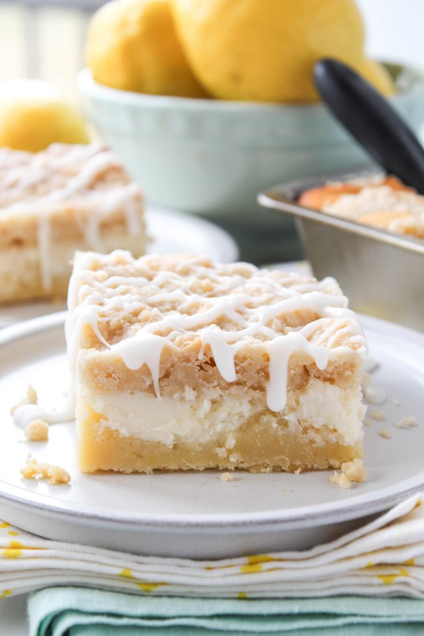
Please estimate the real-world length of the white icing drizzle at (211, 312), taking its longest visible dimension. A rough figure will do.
Approximately 7 cm

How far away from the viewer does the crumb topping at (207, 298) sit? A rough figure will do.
Approximately 30 cm

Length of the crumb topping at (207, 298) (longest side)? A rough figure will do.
Approximately 6 cm

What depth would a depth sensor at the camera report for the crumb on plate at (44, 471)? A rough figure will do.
Approximately 28 cm

